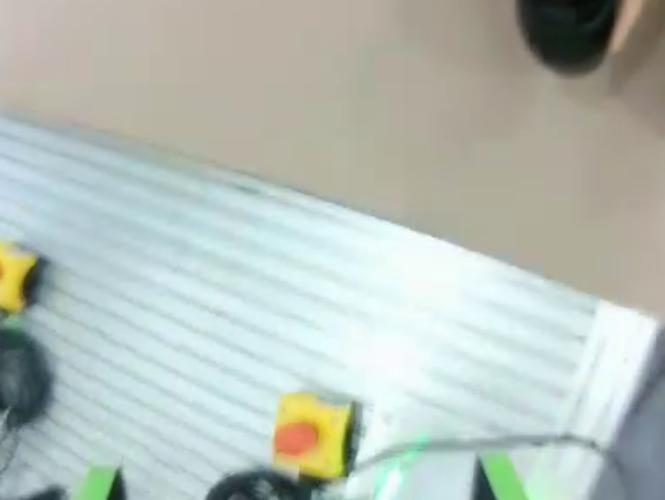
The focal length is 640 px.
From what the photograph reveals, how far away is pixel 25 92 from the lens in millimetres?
682

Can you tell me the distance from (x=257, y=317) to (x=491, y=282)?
0.883 feet

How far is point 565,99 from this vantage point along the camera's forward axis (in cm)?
49.7

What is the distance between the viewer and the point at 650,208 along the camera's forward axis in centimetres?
47.4

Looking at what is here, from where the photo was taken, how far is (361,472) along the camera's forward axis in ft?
2.180

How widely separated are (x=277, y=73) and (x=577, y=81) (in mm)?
270

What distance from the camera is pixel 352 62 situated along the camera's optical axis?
21.92 inches

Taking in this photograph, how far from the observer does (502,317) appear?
0.644m

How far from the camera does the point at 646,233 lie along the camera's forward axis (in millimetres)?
476

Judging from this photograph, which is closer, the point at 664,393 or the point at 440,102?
the point at 440,102

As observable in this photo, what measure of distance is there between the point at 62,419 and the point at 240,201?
1.350 feet

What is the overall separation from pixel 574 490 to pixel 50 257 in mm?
734

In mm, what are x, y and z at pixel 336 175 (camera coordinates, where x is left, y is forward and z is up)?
(-4, 560, 66)

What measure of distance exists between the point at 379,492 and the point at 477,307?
22.2 centimetres

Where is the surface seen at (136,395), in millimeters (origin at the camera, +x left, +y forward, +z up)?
(254, 787, -187)

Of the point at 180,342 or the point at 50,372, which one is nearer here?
the point at 180,342

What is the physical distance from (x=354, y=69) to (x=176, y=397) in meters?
0.456

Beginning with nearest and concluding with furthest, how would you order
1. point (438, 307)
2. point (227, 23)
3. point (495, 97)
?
point (495, 97) → point (227, 23) → point (438, 307)

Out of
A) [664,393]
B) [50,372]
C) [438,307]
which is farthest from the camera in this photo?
[664,393]

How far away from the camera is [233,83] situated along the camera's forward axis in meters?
0.593

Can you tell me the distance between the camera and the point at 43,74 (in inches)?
26.50

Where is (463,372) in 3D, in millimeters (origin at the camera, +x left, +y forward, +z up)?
(-139, 654, -127)

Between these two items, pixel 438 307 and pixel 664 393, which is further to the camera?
pixel 664 393
